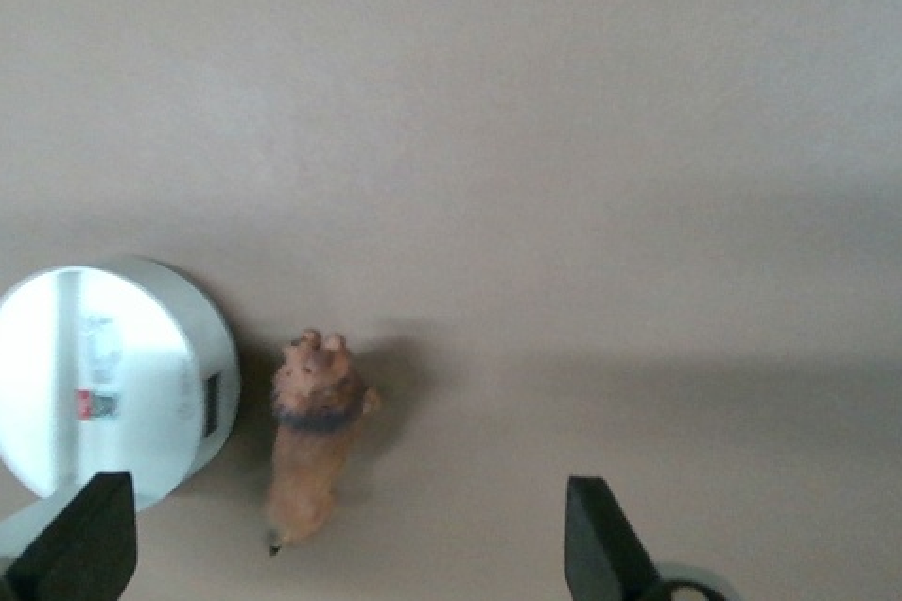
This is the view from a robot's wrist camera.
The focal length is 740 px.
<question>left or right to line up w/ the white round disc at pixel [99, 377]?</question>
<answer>left</answer>
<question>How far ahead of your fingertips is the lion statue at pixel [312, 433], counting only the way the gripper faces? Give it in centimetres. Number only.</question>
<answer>11.1</answer>
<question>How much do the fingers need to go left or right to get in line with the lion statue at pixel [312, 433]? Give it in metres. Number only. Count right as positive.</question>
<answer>-0.022</answer>
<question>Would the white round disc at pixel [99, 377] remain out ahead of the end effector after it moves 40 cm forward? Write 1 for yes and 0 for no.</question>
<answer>0</answer>
